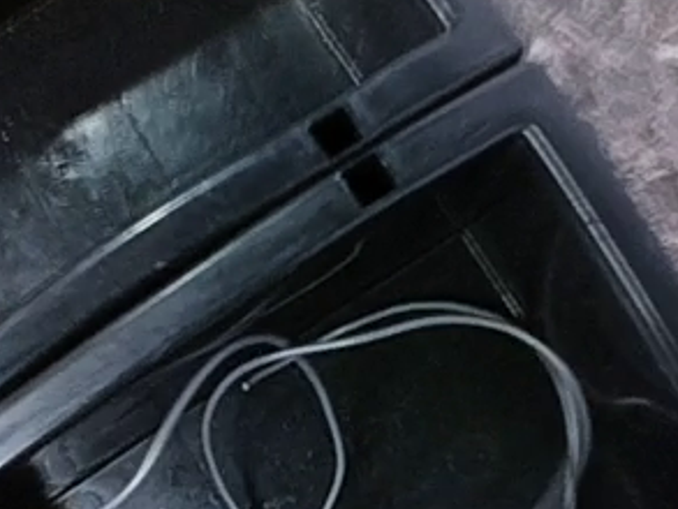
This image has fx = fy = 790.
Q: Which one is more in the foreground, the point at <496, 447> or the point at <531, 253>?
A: point at <531, 253>
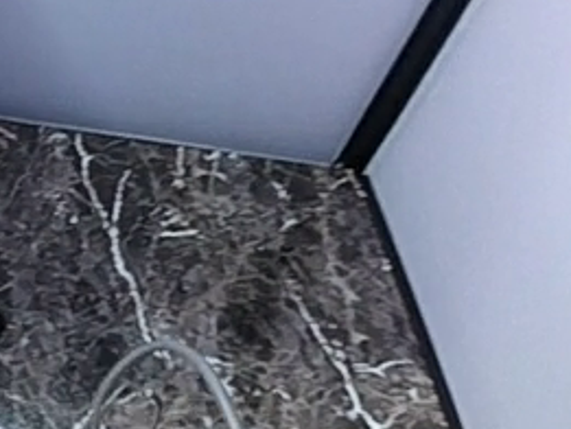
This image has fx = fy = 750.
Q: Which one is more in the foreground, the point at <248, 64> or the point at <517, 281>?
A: point at <517, 281>
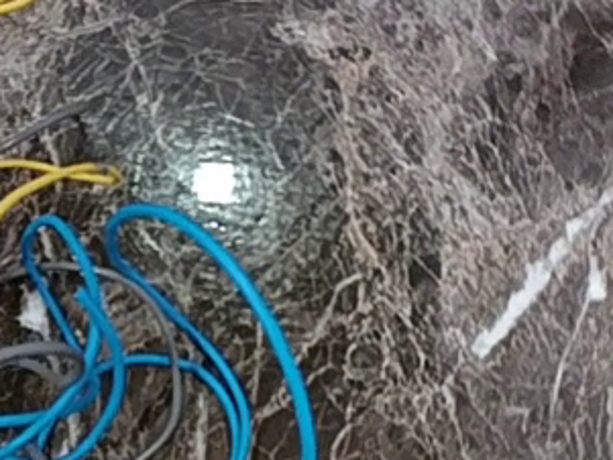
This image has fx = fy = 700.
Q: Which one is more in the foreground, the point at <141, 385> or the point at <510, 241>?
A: point at <141, 385>
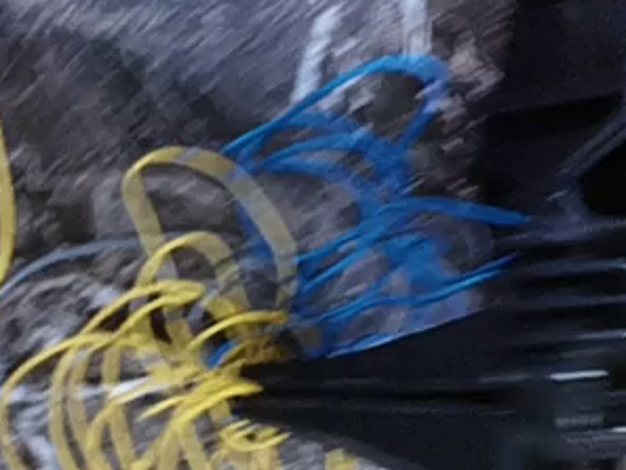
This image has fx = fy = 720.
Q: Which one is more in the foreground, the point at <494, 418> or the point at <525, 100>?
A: point at <494, 418>
